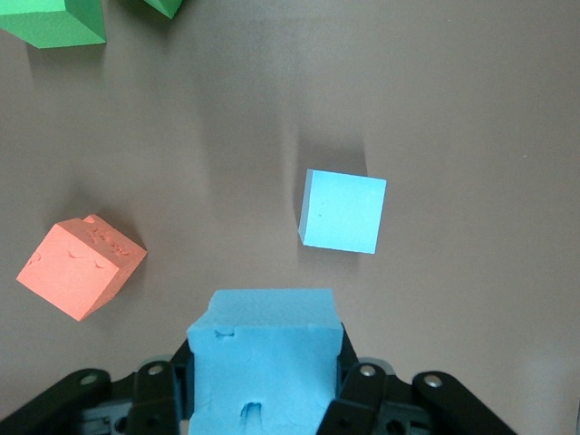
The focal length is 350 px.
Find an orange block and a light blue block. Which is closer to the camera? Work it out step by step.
Orange block: at (81, 271), depth ≈ 28.1 cm
Light blue block: at (263, 350), depth ≈ 12.7 cm
Compare the depths: 12.7 < 28.1
Closer to the camera: light blue block
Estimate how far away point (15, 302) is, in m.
0.345
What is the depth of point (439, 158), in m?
0.339
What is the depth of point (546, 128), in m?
0.339
